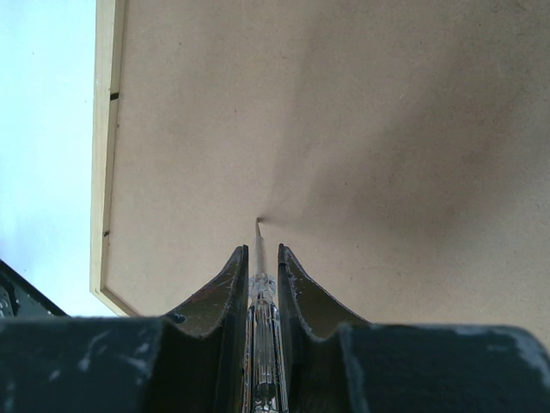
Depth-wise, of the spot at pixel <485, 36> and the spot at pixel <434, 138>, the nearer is the spot at pixel <485, 36>.
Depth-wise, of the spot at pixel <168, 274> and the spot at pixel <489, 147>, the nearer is the spot at pixel <489, 147>.
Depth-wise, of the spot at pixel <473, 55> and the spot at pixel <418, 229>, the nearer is the spot at pixel <473, 55>.
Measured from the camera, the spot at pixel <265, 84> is seventeen centimetres away.
